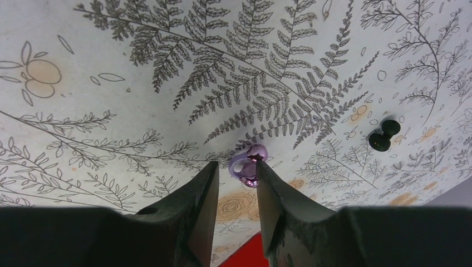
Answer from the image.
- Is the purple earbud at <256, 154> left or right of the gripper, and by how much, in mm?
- 13 mm right
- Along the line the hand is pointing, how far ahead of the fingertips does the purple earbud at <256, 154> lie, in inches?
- 0.4 in
